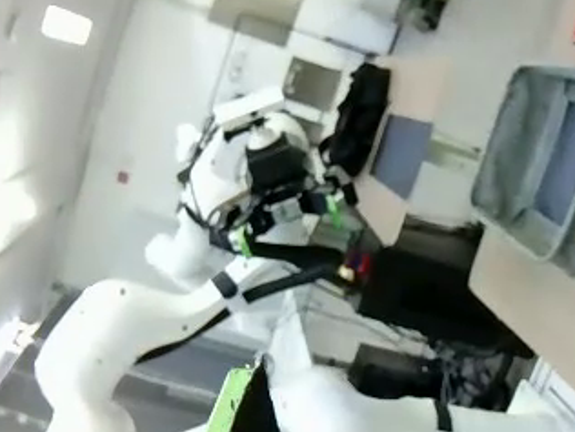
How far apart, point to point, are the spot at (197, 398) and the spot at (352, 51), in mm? about 3296 millimeters
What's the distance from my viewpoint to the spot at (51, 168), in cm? about 514.7 centimeters
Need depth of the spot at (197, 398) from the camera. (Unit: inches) about 218.3 inches
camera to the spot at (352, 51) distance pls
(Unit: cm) about 574.4 centimeters
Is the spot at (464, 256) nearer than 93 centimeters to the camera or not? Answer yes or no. no
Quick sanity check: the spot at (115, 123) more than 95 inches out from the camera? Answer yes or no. yes
